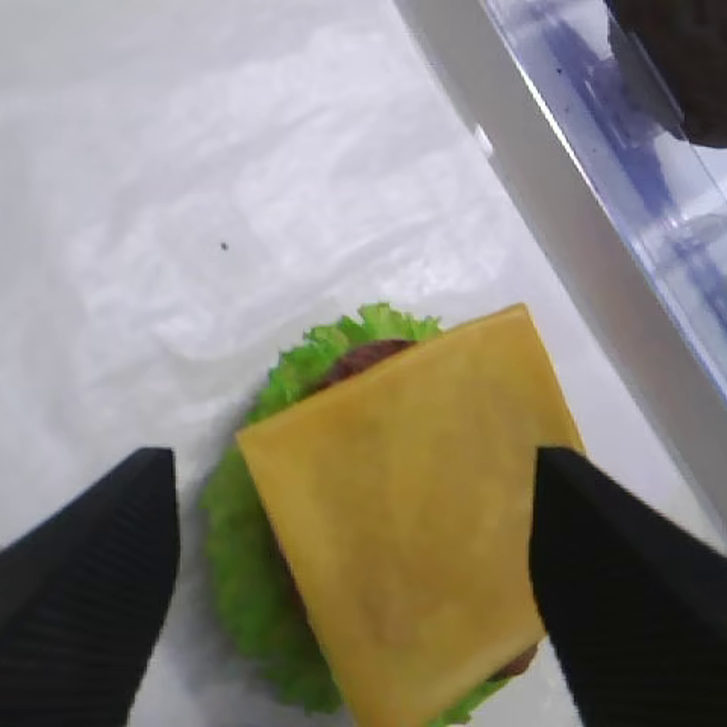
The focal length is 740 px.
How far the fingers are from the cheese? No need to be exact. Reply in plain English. Straight-line range from the fingertips to the cheese: 69 millimeters.
